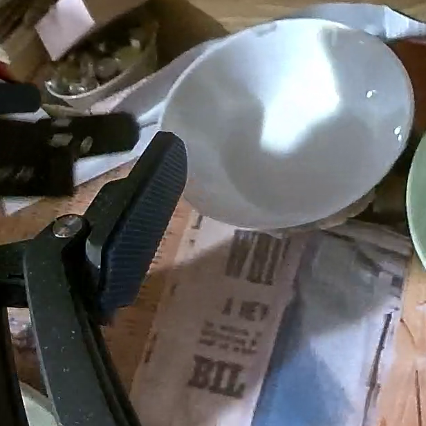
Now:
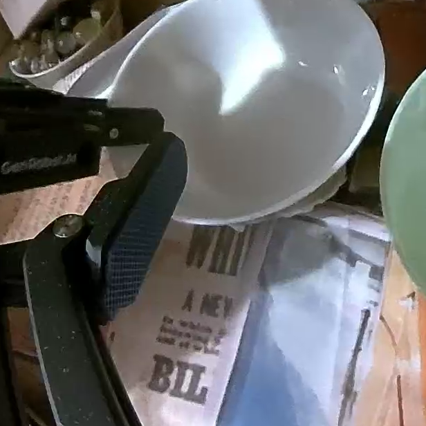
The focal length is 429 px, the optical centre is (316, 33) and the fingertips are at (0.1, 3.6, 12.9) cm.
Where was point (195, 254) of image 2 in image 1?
[234, 265]
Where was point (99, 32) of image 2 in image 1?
[138, 60]
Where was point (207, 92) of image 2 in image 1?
[249, 119]
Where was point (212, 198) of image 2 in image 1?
[249, 210]
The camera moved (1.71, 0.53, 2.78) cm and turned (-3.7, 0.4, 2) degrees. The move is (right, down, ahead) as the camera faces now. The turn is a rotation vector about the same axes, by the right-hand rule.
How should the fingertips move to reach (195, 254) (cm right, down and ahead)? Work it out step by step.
Match in image 1: (234, 265)
Lens distortion: too large to triangulate
Estimated depth ~ 18.3 cm
Right of the camera ~ -5.9 cm
Down from the camera ~ 10.8 cm
Offset = (right, down, depth) - fingertips = (-5.9, 10.8, 18.3) - (0.1, 3.6, 12.9) = (-6.0, 7.2, 5.4) cm
Between the fingers? no
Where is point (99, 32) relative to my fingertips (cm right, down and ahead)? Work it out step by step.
Match in image 1: (138, 60)
Lens distortion: too large to triangulate
Estimated depth ~ 27.4 cm
Right of the camera ~ -15.2 cm
Down from the camera ~ 0.0 cm
Offset = (right, down, depth) - fingertips = (-15.2, 0.0, 27.4) - (0.1, 3.6, 12.9) = (-15.3, -3.6, 14.5) cm
Between the fingers? no
